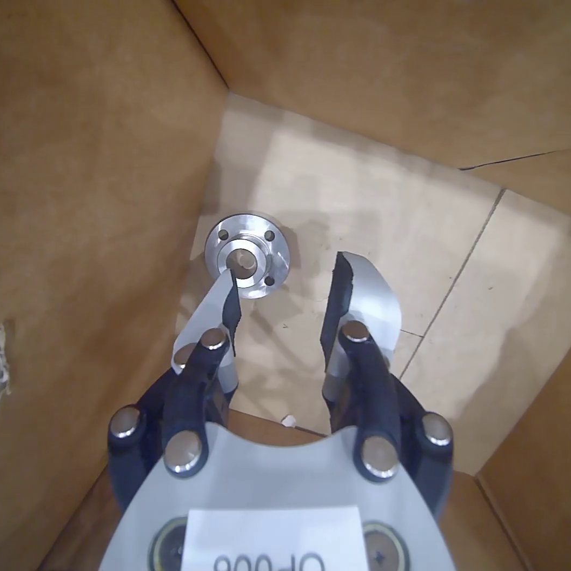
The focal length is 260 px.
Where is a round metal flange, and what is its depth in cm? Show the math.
Position in the image: (247, 244)
Edges: (212, 229), (285, 278)
Size in the image = √((285 - 212)² + (278 - 229)²) = 88 px
Physical size ≈ 5.6 cm
Depth = focal length × physical size / size in the image = 260 × 5.6 / 88 = 16.5 cm
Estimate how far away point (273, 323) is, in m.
0.190
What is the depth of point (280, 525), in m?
0.050
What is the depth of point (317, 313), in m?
0.185
